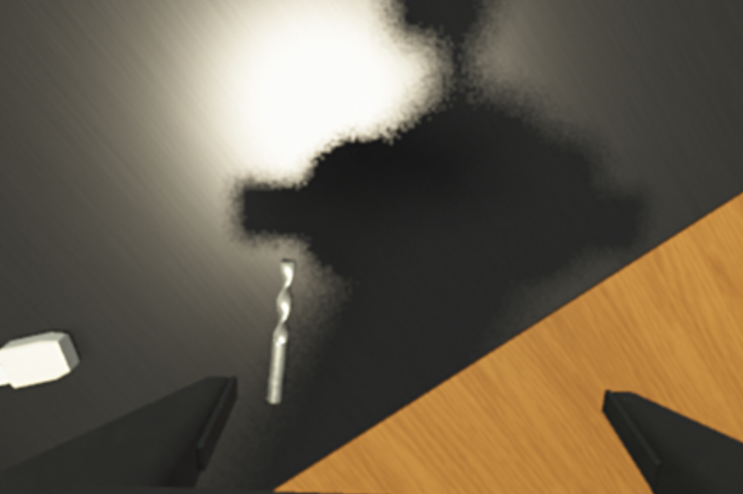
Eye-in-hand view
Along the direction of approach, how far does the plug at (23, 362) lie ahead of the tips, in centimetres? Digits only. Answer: 10.1
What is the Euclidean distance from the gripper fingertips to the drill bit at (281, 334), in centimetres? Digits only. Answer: 12.5
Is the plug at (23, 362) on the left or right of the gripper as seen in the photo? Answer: left
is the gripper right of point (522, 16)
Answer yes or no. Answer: no
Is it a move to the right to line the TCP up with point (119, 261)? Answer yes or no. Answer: no
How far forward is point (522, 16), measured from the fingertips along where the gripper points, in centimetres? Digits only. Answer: 11.5
